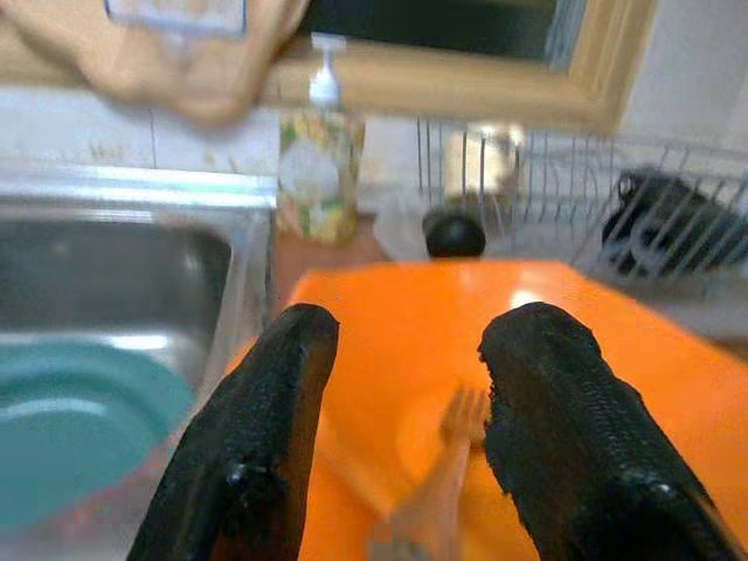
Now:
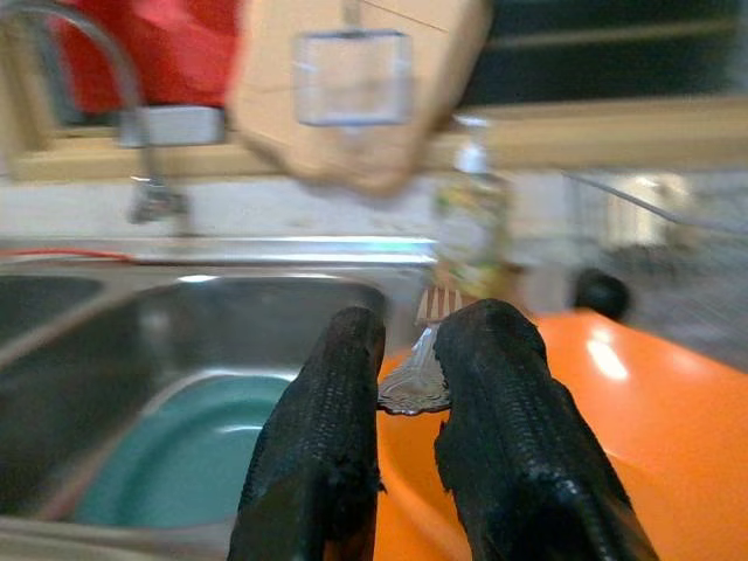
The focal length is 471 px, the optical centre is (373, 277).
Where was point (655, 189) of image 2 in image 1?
[499, 140]
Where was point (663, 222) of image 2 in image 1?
[505, 172]
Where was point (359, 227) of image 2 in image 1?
[186, 161]
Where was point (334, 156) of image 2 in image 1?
[154, 68]
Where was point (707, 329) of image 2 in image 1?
hidden
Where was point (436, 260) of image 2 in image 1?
[280, 203]
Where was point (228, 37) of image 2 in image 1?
out of view
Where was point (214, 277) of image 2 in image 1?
out of view
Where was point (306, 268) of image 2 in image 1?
[118, 206]
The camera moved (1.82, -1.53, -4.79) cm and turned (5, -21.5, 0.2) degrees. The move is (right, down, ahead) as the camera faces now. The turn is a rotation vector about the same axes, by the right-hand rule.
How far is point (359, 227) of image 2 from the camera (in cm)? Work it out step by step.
In image 1: (186, 161)
Lens distortion: small
With the camera's turn undone = (186, 161) rotated by (-5, 21.5, -0.2) degrees = (373, 211)
Disparity in y = 211 − 227 = -16 px
Pixels from centre = 211 − 277 = -66 px
Depth = (focal length × move down − pixels from centre × move ahead) ÷ disparity = (471 × (-1.53) − (-66) × (-4.79)) ÷ (-16) = (-720.63 − 316.14) ÷ (-16) = -1036.77 ÷ (-16) = 64.8 cm
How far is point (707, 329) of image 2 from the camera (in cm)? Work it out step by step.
In image 1: hidden, so can't triangulate
Depth by eye ≈ 35.9 cm
